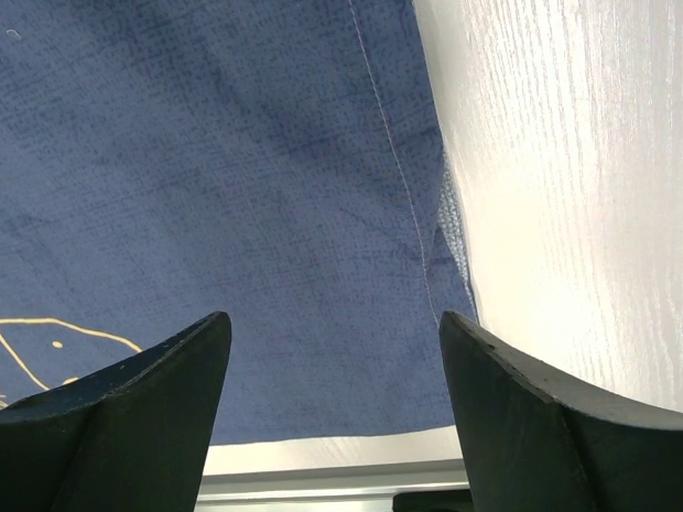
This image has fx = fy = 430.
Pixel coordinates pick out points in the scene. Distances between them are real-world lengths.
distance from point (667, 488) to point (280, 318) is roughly 21.4 cm
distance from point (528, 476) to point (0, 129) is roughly 25.9 cm
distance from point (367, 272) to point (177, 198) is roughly 10.2 cm
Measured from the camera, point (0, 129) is 20.8 cm away.
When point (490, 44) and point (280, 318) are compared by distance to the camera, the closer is point (490, 44).
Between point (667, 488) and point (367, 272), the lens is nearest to point (667, 488).
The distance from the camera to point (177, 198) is 21.6 cm.
